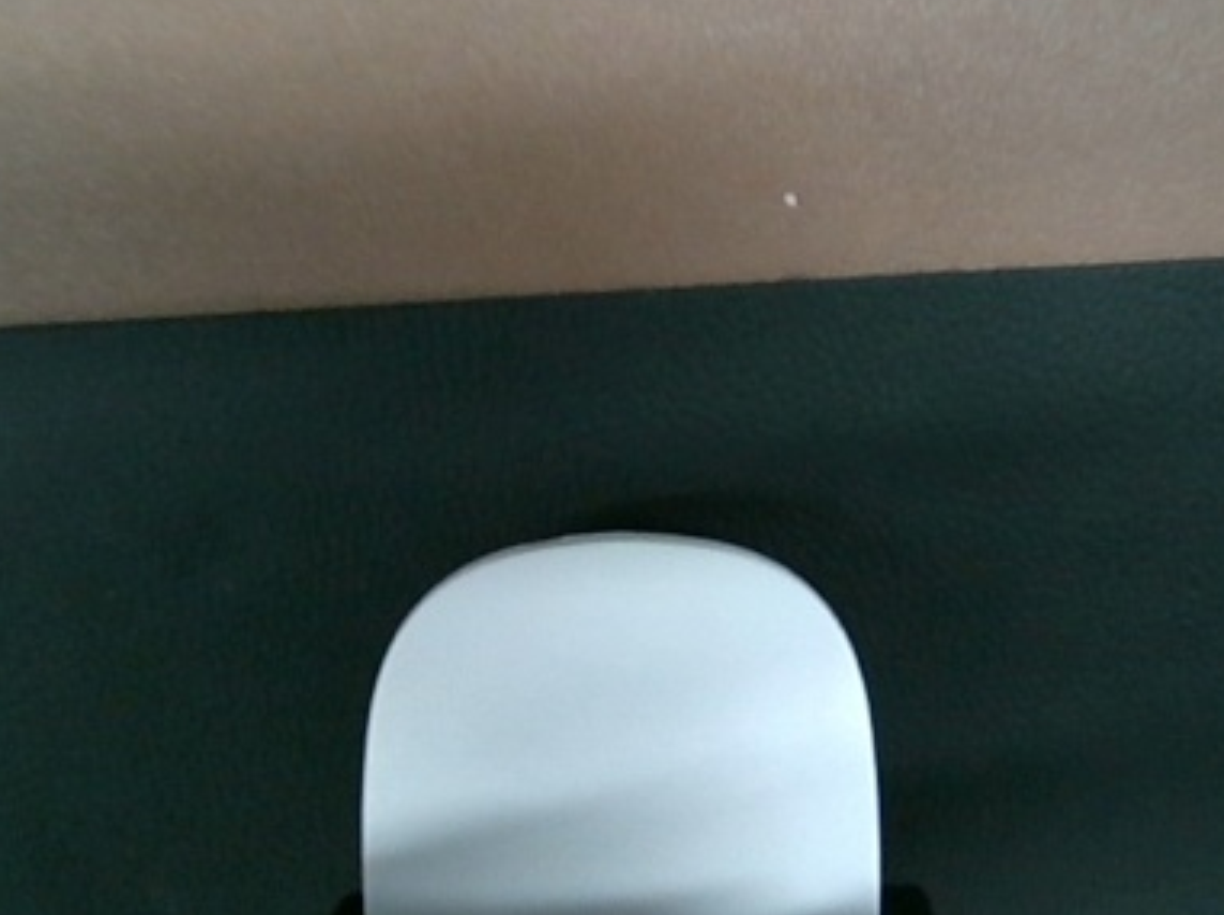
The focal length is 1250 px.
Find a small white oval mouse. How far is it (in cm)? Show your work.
Position in the image: (621, 829)
Edges: (364, 884), (878, 884)
Span in the image = 878 − 364 = 514 px
Actual span ≈ 5.9 cm
Distance from the camera = focal length × actual span / span in the image = 1250 × 5.9 / 514 = 14.3 cm
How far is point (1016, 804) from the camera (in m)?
0.173
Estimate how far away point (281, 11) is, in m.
0.135
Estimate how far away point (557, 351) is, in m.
0.149
